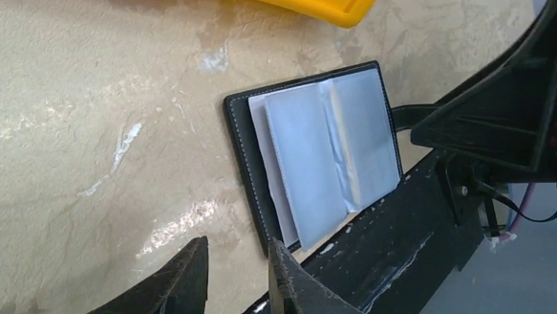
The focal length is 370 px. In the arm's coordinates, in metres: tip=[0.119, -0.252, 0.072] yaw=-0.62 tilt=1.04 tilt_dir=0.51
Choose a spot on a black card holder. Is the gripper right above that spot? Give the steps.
Black card holder: at (237, 112)
Where the gripper would land: (174, 236)
Offset right in the picture ≈ 0.033 m
Offset up in the picture ≈ 0.069 m
Picture right, in the arm's axes = (cos(yaw), sin(yaw)) = (cos(-0.62), sin(-0.62)) = (0.814, -0.581)
Picture up, in the arm's axes = (-sin(yaw), cos(yaw)) = (0.581, 0.814)
Move = offset right × picture right + offset up × picture up = 0.033 × (0.814, -0.581) + 0.069 × (0.581, 0.814) = (0.067, 0.037) m
New position = tip + move = (0.119, -0.252) + (0.067, 0.037) = (0.186, -0.215) m
Length of the move = √(0.067² + 0.037²) = 0.077 m
Lined up (within 0.02 m)? 0.077 ≥ 0.02, so no
